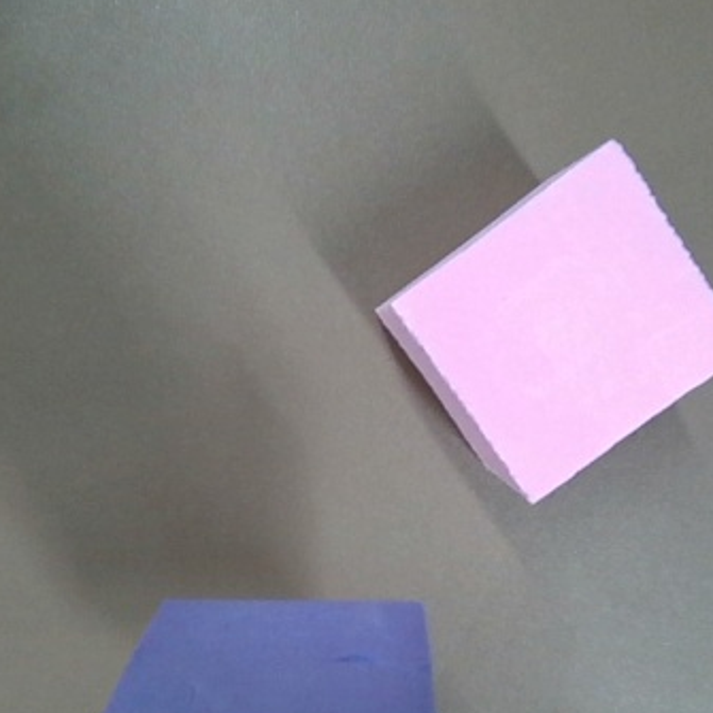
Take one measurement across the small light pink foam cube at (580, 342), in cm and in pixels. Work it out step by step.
Actual size: about 5.9 cm
Endpoints: (493, 222), (640, 426)
Apparent size = sqrt((640 - 493)^2 + (426 - 222)^2) = 251 px
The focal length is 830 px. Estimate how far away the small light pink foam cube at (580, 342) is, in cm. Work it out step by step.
Distance = focal length * actual size / apparent size = 830 * 5.9 / 251 = 19.5 cm
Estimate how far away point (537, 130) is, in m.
0.241
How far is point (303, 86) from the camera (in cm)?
23.9
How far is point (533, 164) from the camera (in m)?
0.243
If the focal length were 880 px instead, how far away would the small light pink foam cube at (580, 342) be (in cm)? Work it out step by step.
Distance = focal length * actual size / apparent size = 880 * 5.9 / 251 = 20.7 cm
